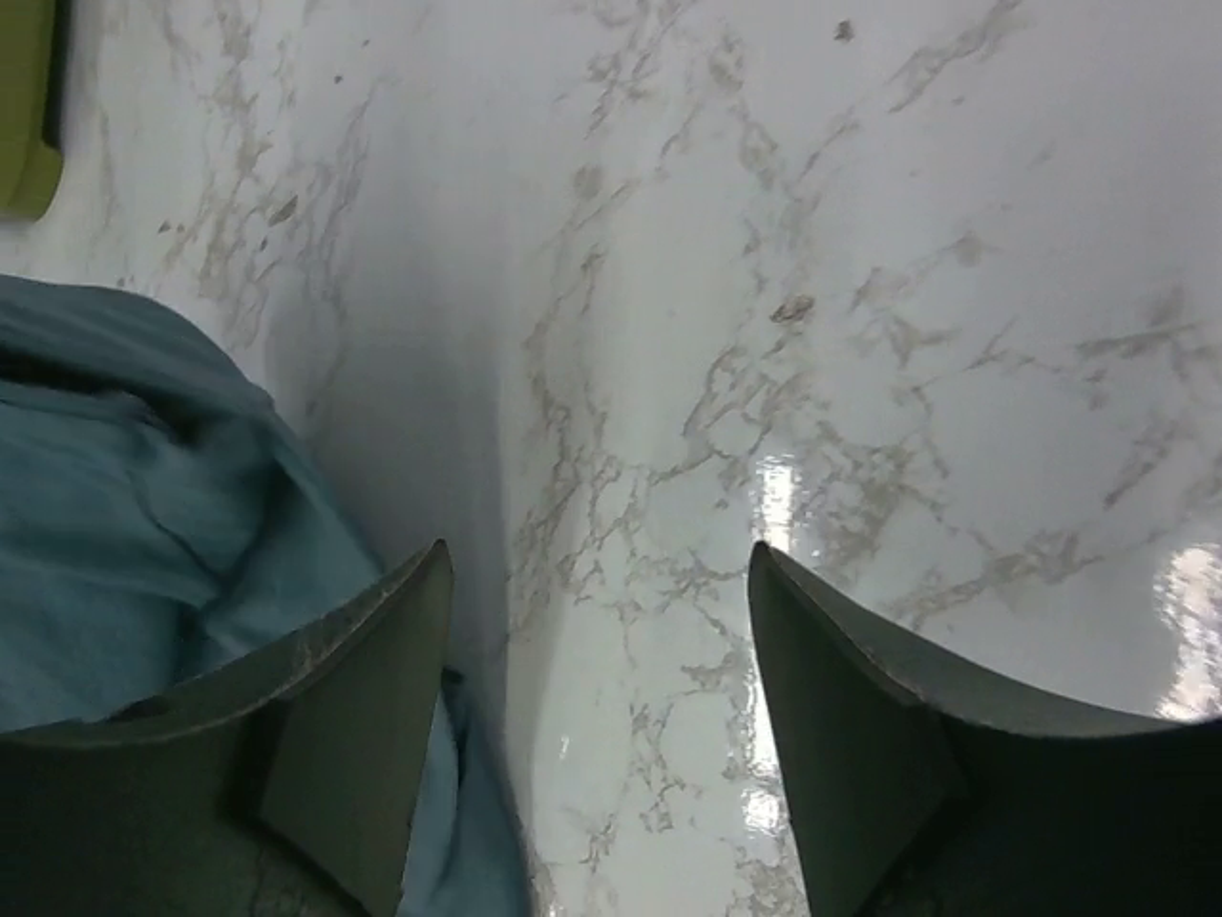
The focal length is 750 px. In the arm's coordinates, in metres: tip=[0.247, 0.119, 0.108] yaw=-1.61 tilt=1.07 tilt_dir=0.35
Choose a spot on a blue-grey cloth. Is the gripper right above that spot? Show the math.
Blue-grey cloth: pixel (180, 574)
Going straight down, the gripper lands at: (777, 549)
Offset right in the picture ≈ -0.184 m
Offset up in the picture ≈ -0.009 m
Picture right, in the arm's axes = (cos(yaw), sin(yaw)) = (cos(-1.61), sin(-1.61)) = (-0.039, -0.999)
Picture up, in the arm's axes = (-sin(yaw), cos(yaw)) = (0.999, -0.039)
Move = offset right × picture right + offset up × picture up = -0.184 × (-0.039, -0.999) + (-0.009) × (0.999, -0.039) = (-0.002, 0.184) m
Goal = tip + move = (0.247, 0.119) + (-0.002, 0.184) = (0.245, 0.303) m
Length of the move = √((-0.002)² + 0.184²) = 0.184 m
Lined up (within 0.02 m)? 0.184 ≥ 0.02, so no
